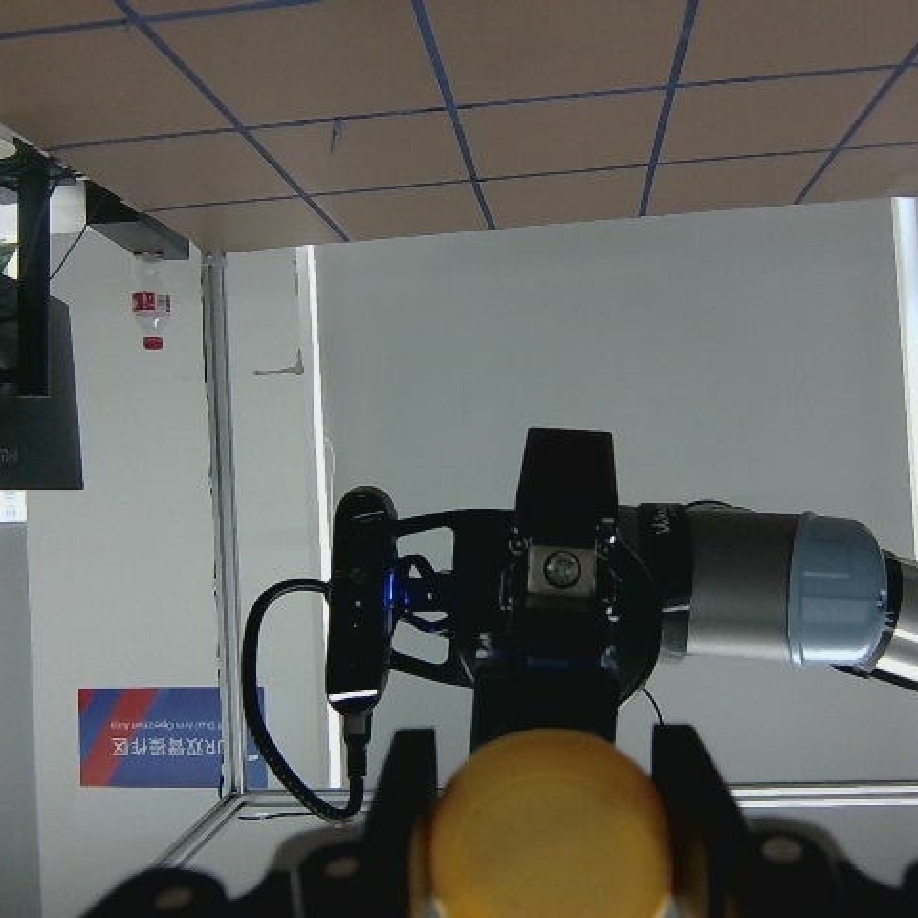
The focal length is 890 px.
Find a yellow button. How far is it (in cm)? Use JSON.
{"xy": [551, 823], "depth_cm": 12.3}
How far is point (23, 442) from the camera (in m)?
1.30
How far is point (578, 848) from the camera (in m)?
0.12
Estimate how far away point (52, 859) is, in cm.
263.5
